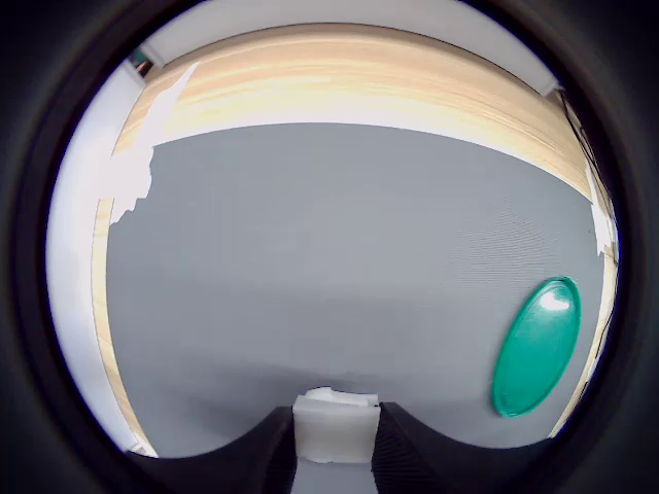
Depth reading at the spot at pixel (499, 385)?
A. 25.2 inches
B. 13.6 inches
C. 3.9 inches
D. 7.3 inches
C.

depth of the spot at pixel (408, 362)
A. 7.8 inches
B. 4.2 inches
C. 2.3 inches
B.

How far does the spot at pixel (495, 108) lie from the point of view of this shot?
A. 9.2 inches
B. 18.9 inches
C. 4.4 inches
C.

